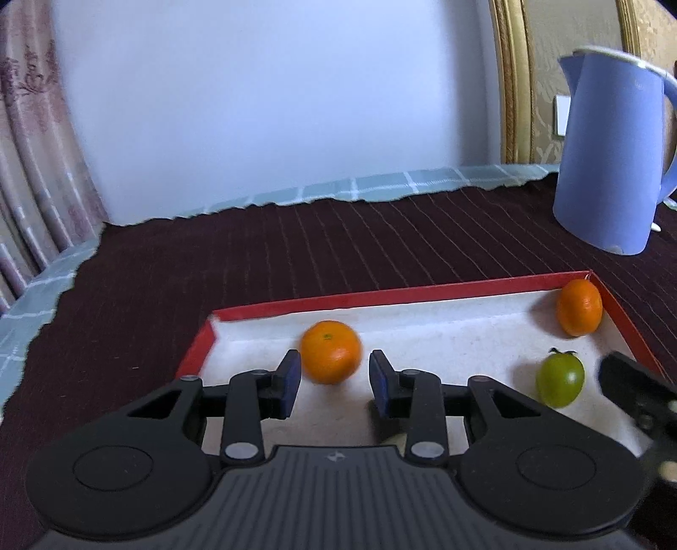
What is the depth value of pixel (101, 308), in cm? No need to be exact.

33 centimeters

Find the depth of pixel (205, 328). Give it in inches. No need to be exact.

9 inches

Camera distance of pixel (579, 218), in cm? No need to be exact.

28 centimeters

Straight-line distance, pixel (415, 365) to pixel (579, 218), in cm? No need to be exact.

27 centimeters

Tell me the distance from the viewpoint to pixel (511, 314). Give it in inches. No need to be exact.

9 inches

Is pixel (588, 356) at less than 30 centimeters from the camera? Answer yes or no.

yes

